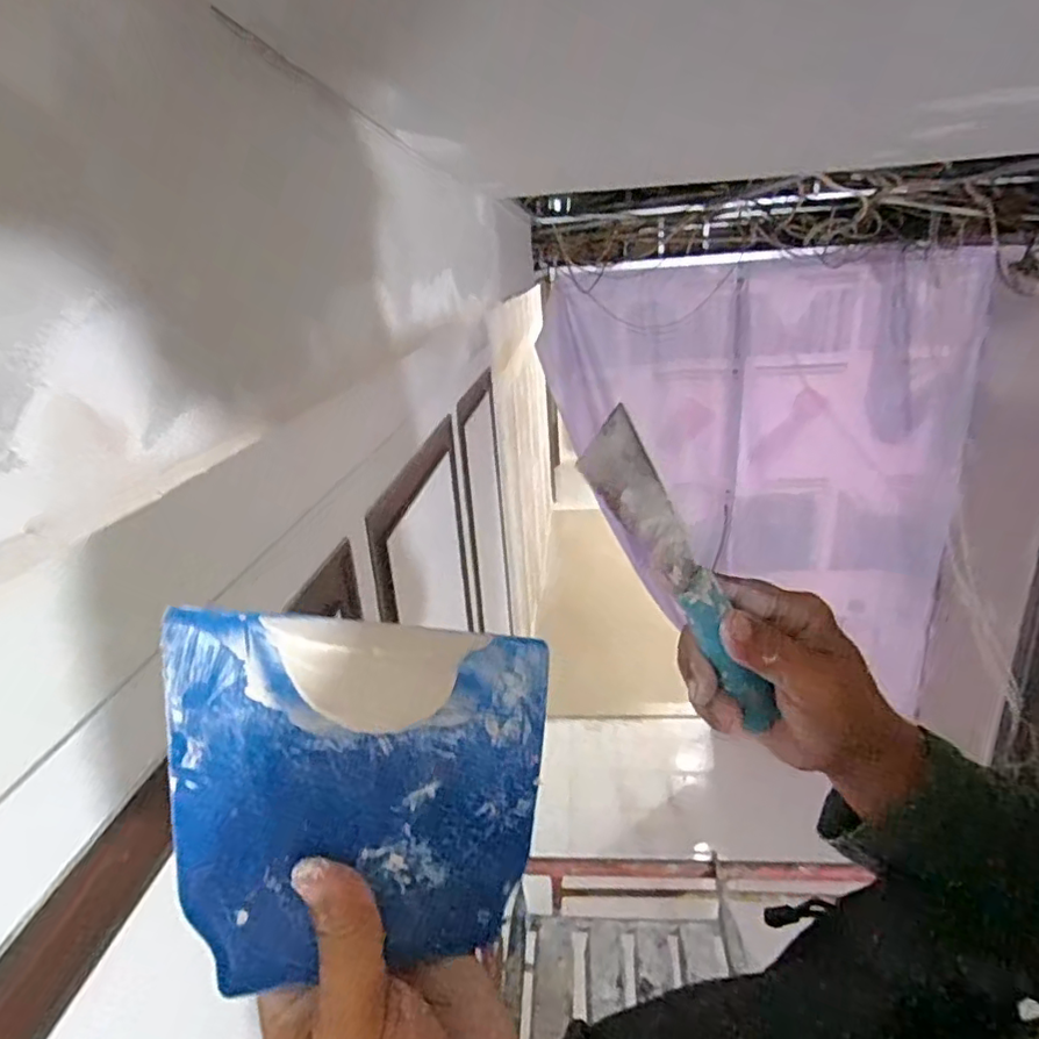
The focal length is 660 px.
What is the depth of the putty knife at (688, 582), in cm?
32.1
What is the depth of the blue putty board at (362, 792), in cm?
26.8
